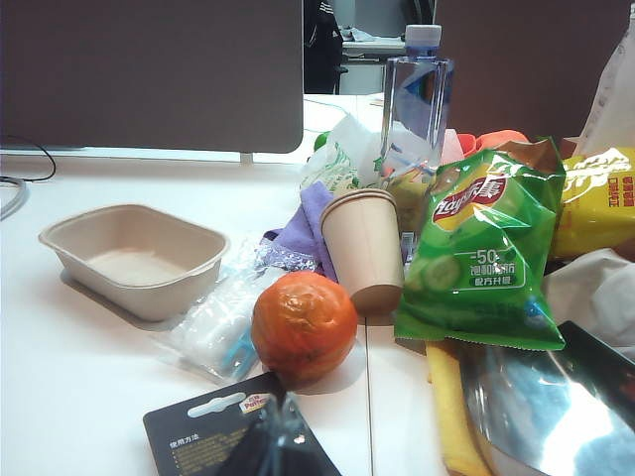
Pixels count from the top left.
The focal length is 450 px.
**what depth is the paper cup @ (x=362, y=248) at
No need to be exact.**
15 inches

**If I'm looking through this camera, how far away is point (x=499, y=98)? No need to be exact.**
27 inches

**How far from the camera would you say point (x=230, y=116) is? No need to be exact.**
28 inches

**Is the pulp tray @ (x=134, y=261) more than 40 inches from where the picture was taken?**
no

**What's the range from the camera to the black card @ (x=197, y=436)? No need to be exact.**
11 inches

